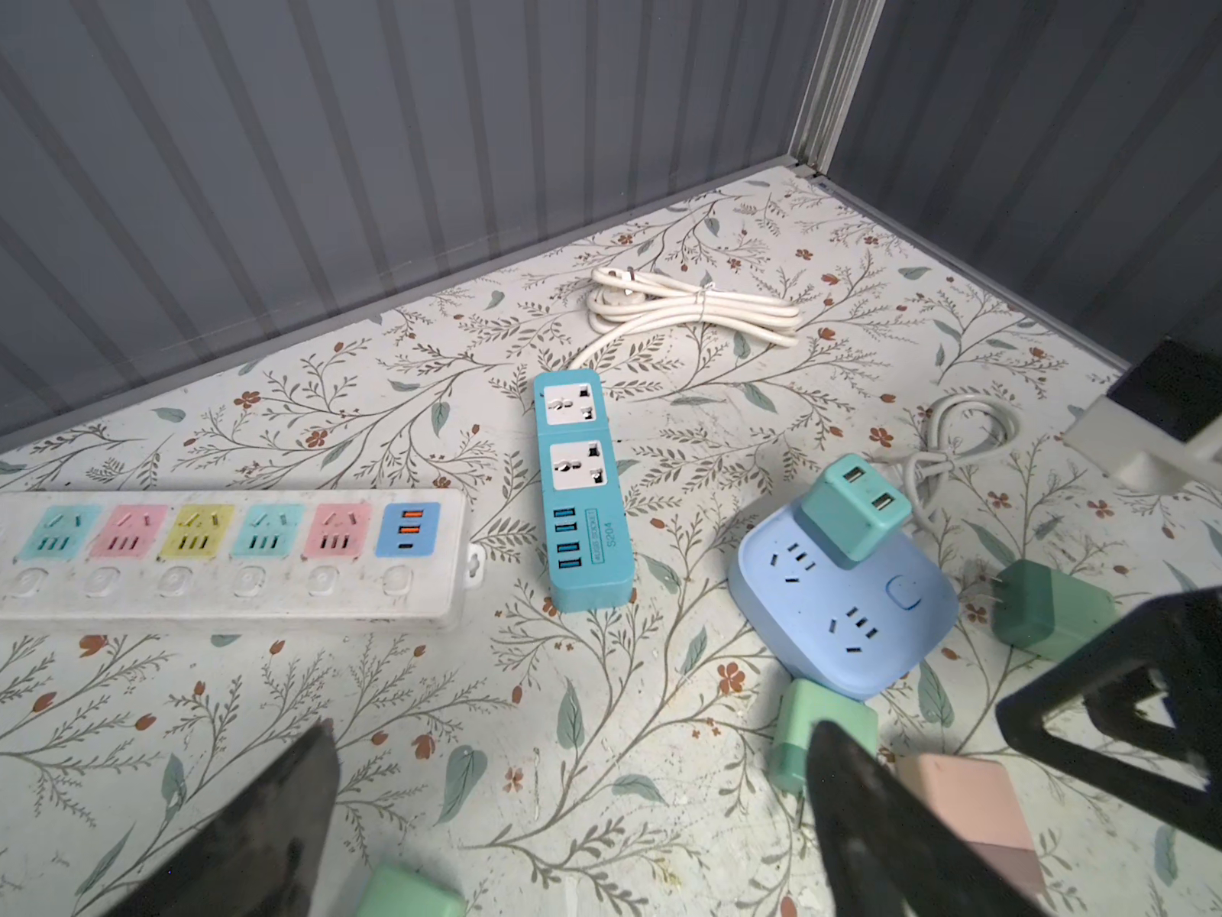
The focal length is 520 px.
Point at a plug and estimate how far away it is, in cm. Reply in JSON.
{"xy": [857, 507], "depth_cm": 25.7}
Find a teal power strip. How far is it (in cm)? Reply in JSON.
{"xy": [587, 536], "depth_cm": 30.0}
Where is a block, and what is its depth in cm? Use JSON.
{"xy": [964, 788], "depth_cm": 23.1}
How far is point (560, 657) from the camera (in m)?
0.29
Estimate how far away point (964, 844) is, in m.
0.07
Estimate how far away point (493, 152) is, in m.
0.47
